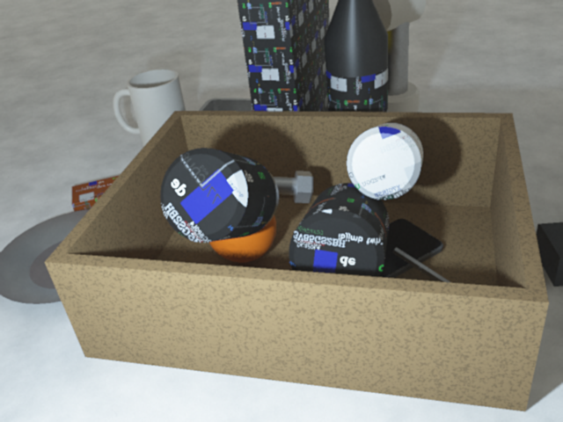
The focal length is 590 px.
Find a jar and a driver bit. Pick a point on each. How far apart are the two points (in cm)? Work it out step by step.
Jar: pixel (217, 195), depth ~ 49.7 cm
Driver bit: pixel (419, 265), depth ~ 60.3 cm
Offset across the image ~ 20.8 cm
Depth offset = 60.3 - 49.7 = 10.6 cm
Total distance = sqrt(offset across the image**2 + depth offset**2) = sqrt(20.8**2 + 10.6**2) = 23.3 cm
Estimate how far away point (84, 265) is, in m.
0.49
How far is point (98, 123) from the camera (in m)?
1.02
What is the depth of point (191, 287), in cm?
47.8
